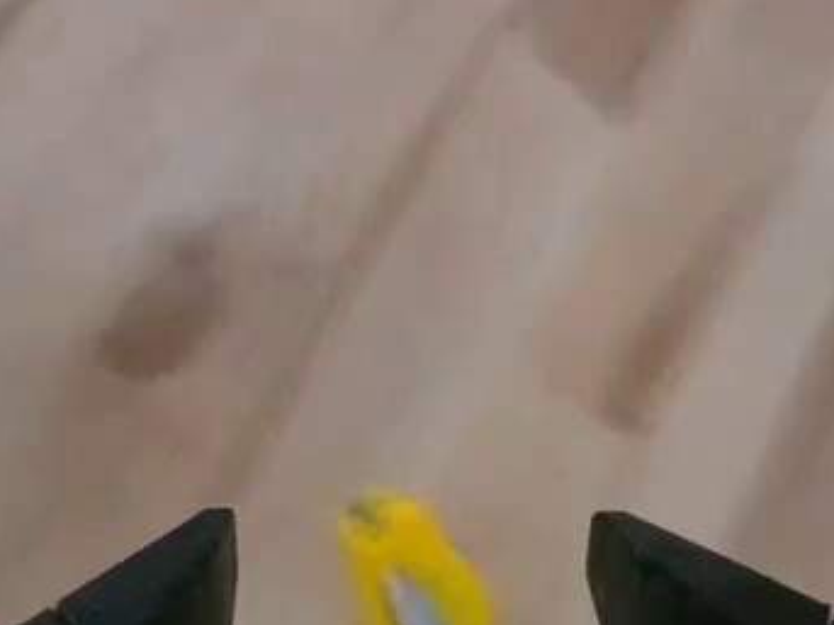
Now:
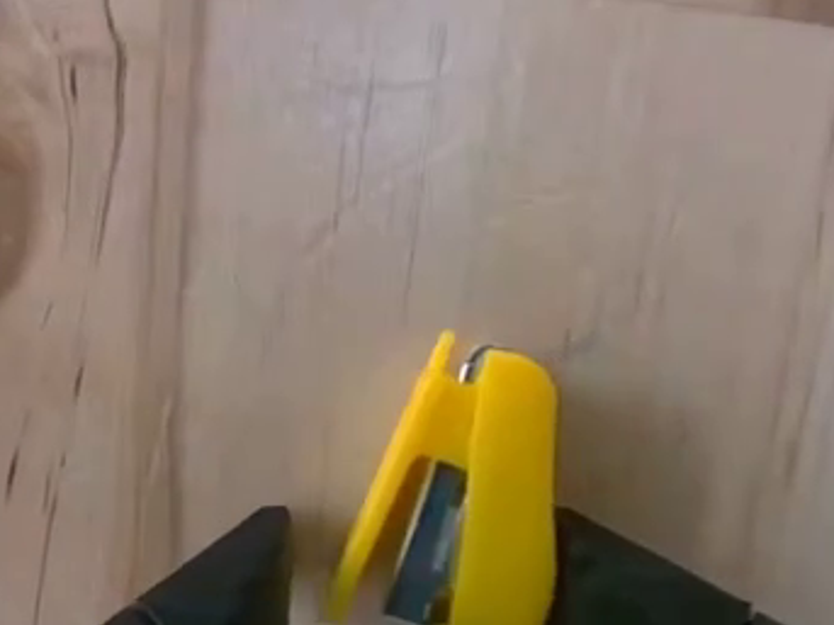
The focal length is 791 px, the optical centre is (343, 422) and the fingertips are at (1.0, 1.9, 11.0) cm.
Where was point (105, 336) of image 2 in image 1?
[214, 426]
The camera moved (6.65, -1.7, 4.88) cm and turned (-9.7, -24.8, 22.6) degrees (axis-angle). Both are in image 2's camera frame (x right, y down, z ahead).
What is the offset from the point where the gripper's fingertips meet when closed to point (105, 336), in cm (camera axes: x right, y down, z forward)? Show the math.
Same point in image 1: (214, 426)
Lens distortion: small
Without the rotation = (214, 426) rotated by (9.7, 24.8, -22.6) degrees = (539, 273)
Parallax in x = 539 - 105 = 434 px
Pixels from centre = 539 - 343 = 196 px
Depth = (focal length × move right - pixels from centre × move ahead) / parallax = (791 × 6.65 - 196 × 4.88) / 434 = (5260.15 - 956.48) / 434 = 4303.67 / 434 = 9.9 cm
Right of the camera = (x - centre x) × depth / focal length = (105 - 343) × 9.9 / 791 = -3.0 cm
Down from the camera = (y - centre y) × depth / focal length = (336 - 422) × 9.9 / 791 = -1.1 cm
Offset = (right, down, depth) - fingertips = (-3.0, -1.1, 9.9) - (1.0, 1.9, 11.0) = (-4.0, -3.0, -1.1) cm
If I closed now, would that point be between the fingertips? no
